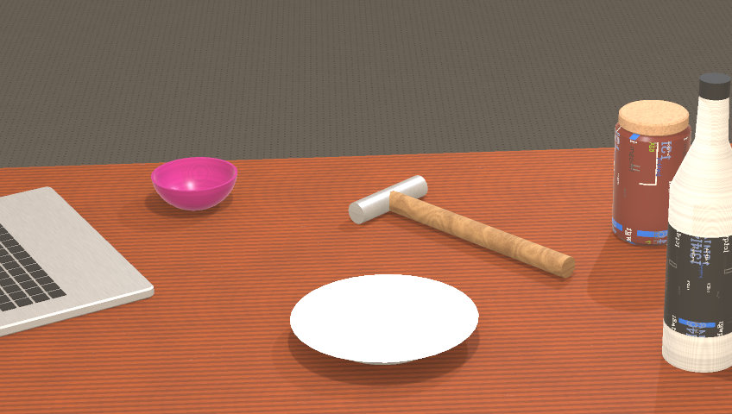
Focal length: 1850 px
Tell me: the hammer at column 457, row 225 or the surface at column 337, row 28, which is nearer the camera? the hammer at column 457, row 225
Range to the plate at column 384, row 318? 1.97 m
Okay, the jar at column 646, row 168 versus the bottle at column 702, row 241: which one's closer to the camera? the bottle
